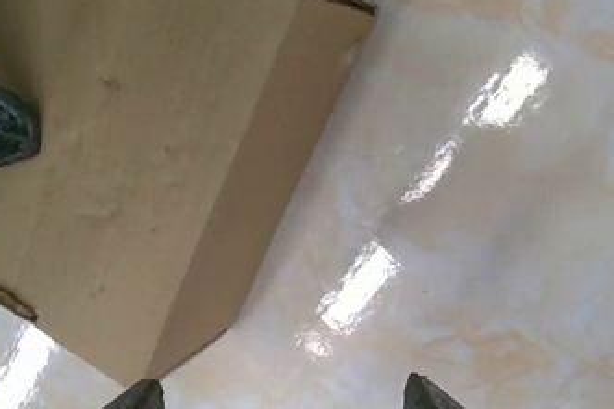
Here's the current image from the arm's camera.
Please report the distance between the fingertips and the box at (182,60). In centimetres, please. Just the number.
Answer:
7.9
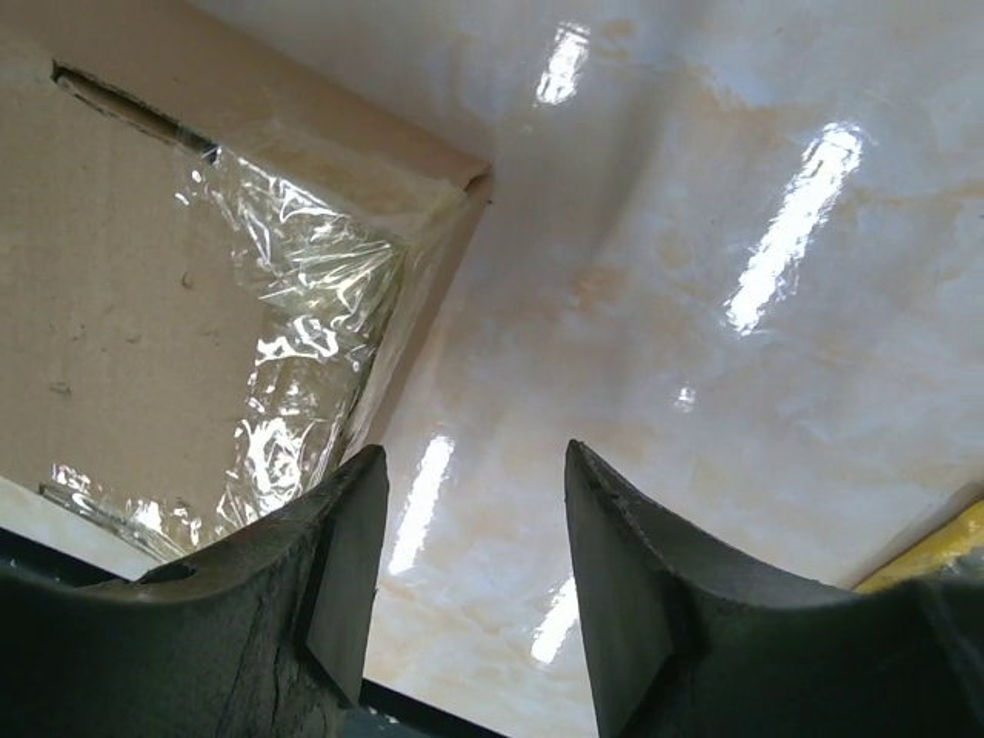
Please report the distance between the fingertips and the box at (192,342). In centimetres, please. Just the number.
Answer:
6.9
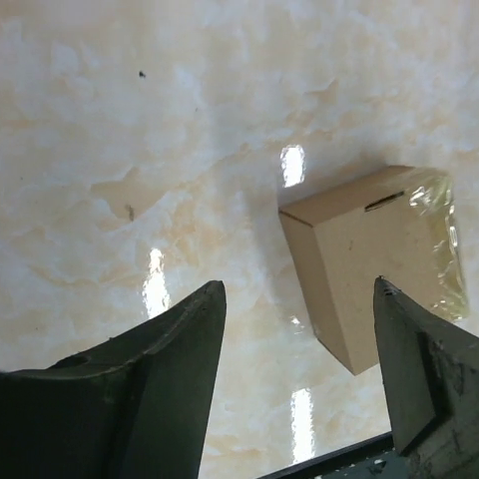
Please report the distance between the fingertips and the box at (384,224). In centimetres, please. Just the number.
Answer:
11.3
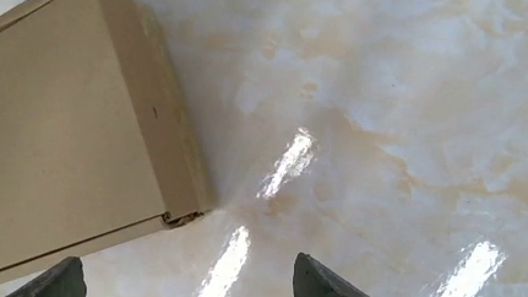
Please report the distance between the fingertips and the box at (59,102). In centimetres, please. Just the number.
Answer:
10.1
